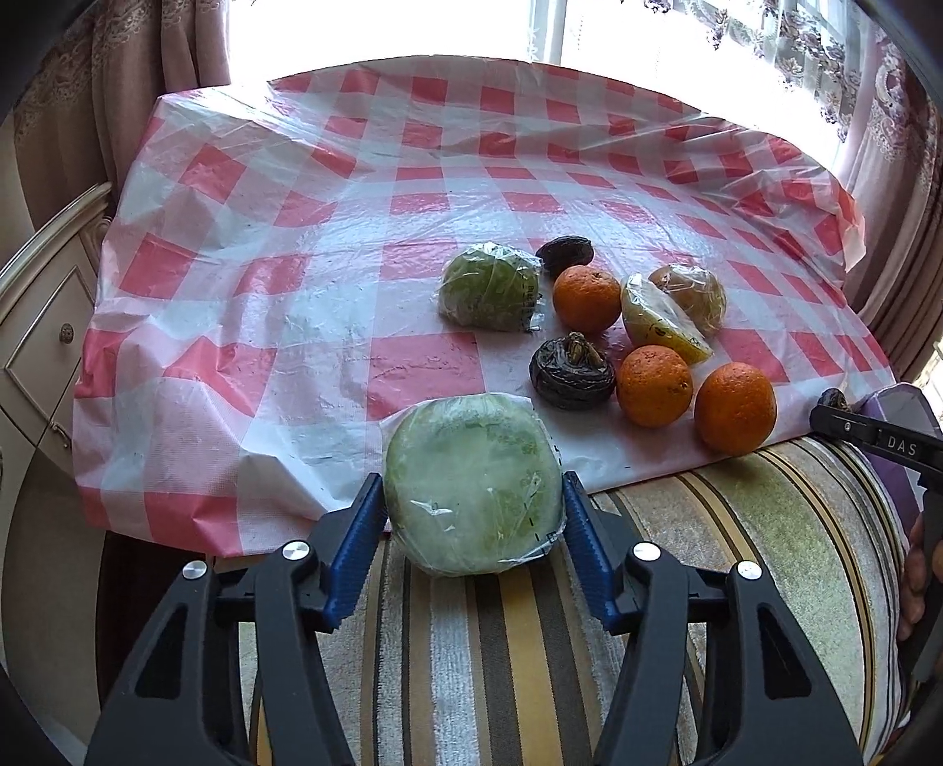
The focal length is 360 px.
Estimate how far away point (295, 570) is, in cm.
6.5
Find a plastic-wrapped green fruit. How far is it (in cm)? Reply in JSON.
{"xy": [489, 283], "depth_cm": 18.6}
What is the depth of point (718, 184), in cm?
45.5
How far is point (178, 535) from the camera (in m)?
0.100
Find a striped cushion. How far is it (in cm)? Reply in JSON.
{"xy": [493, 669], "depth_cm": 8.5}
